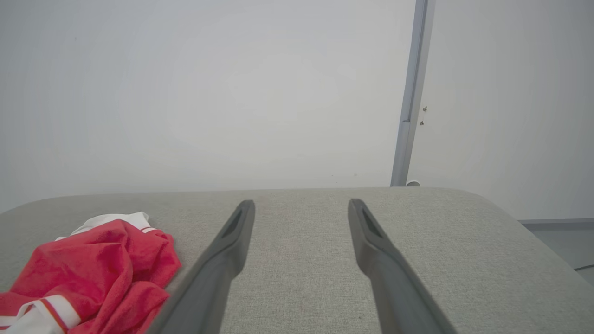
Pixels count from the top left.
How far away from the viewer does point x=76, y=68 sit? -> I'd say 21.2 inches.
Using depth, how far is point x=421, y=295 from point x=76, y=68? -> Looks like 31.4 inches.
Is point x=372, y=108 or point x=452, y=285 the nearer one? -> Going with point x=452, y=285.
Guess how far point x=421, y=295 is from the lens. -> It's 2.4 inches away.
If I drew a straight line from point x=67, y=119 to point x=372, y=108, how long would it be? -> They're about 32.0 inches apart.
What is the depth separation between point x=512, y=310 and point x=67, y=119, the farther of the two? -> by 14.4 inches
